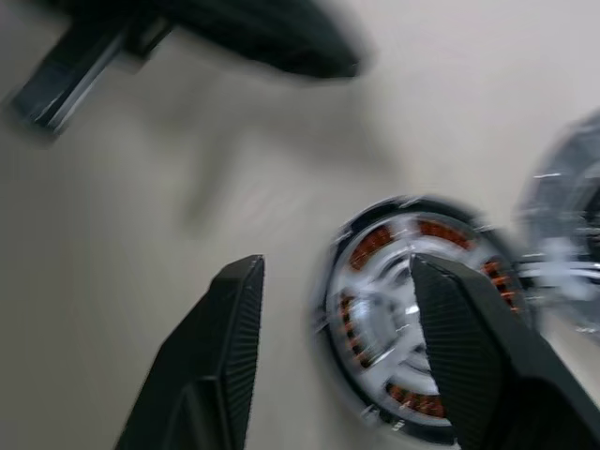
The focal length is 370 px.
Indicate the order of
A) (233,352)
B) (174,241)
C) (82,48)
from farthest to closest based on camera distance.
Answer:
(174,241), (82,48), (233,352)

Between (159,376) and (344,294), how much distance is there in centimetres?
8.9

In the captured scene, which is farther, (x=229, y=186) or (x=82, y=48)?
(x=229, y=186)

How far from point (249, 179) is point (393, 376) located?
10.1 centimetres

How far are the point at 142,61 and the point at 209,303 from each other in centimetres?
10.6

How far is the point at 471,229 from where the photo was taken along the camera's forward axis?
0.152 metres

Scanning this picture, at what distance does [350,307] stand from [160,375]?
0.089m

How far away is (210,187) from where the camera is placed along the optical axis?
0.166 metres

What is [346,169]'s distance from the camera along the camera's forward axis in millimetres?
178

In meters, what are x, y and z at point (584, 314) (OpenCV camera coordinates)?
(0.104, 0.032, 0.131)

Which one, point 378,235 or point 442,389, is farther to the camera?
point 378,235

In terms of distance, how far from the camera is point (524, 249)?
0.147 m

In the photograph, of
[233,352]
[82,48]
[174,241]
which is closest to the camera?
[233,352]

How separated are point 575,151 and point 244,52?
0.400 ft

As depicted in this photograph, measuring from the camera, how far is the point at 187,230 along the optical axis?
15.9 centimetres

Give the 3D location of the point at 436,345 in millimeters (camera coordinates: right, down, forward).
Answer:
(32, 28, 84)

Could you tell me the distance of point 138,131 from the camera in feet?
0.543

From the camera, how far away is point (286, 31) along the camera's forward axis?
110 mm

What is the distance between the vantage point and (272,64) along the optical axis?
11.1cm

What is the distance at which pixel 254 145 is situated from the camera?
174 mm

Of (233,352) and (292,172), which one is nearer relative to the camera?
(233,352)

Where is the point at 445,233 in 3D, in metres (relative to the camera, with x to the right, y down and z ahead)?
(0.062, 0.004, 0.152)

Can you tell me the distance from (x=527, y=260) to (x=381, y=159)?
77 mm
